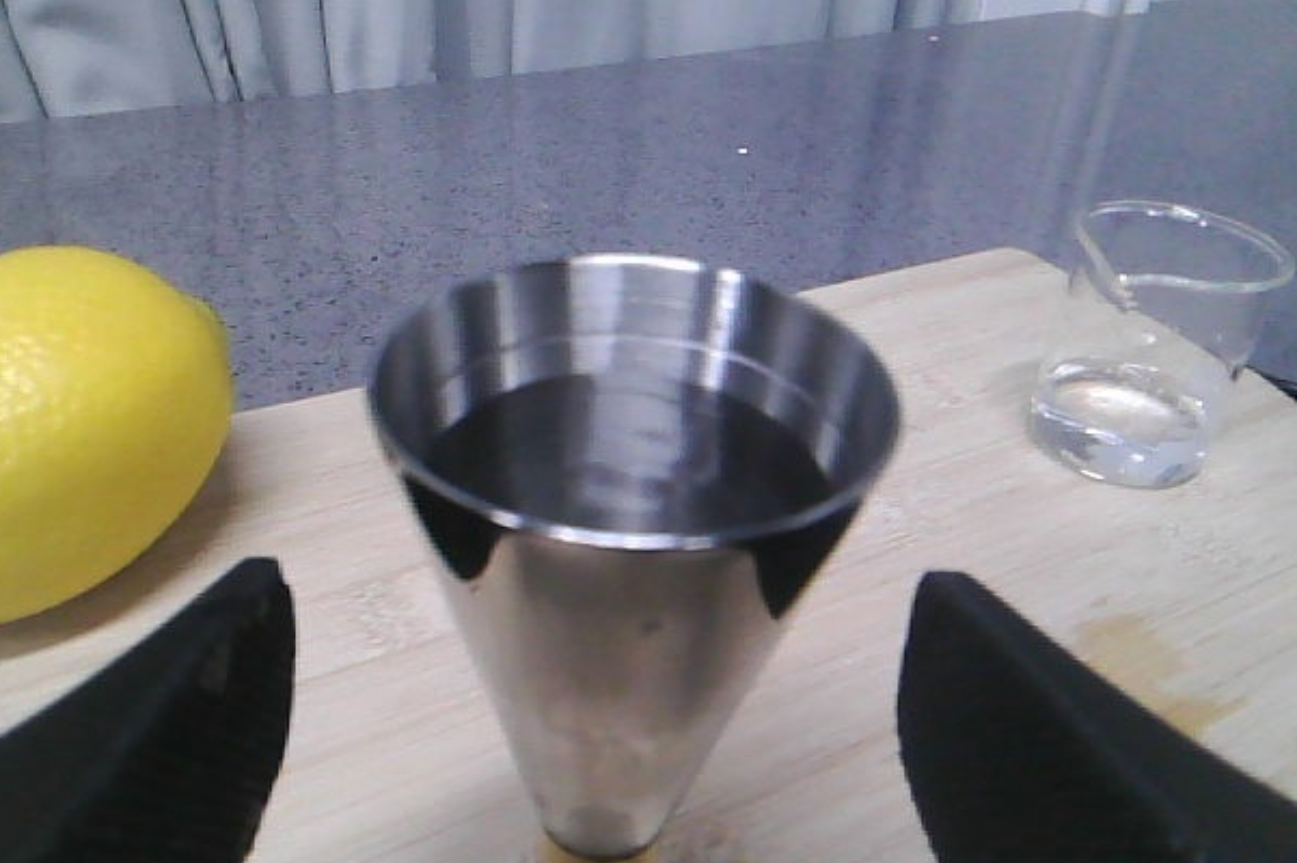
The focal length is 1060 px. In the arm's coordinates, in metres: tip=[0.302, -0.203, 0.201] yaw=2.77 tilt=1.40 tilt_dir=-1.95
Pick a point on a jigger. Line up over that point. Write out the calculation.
Jigger: at (637, 443)
Going straight down, the gripper lands at: (604, 636)
Gap right in the picture ≈ 0.002 m
Gap up in the picture ≈ 0.007 m
Picture right, in the arm's axes = (cos(yaw), sin(yaw)) = (cos(2.77), sin(2.77)) = (-0.932, 0.363)
Picture up, in the arm's axes = (-sin(yaw), cos(yaw)) = (-0.363, -0.932)
Move = gap right * picture right + gap up * picture up = 0.002 * (-0.932, 0.363) + 0.007 * (-0.363, -0.932) = (-0.004, -0.006) m
Target = tip + move = (0.302, -0.203) + (-0.004, -0.006) = (0.298, -0.209) m
Length of the move = sqrt((-0.004)^2 + (-0.006)^2) = 0.007 m
Lined up to begin with (within 0.02 m)? 0.007 < 0.02, so yes
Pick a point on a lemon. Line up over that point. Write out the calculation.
Lemon: at (72, 376)
Going straight down, the gripper lands at: (604, 636)
Gap right in the picture ≈ -0.096 m
Gap up in the picture ≈ 0.085 m
Picture right, in the arm's axes = (cos(yaw), sin(yaw)) = (cos(2.77), sin(2.77)) = (-0.932, 0.363)
Picture up, in the arm's axes = (-sin(yaw), cos(yaw)) = (-0.363, -0.932)
Move = gap right * picture right + gap up * picture up = -0.096 * (-0.932, 0.363) + 0.085 * (-0.363, -0.932) = (0.059, -0.114) m
Target = tip + move = (0.302, -0.203) + (0.059, -0.114) = (0.361, -0.317) m
Length of the move = sqrt(0.059^2 + (-0.114)^2) = 0.128 m
Lined up to begin with (within 0.02 m)? 0.128 >= 0.02, so no
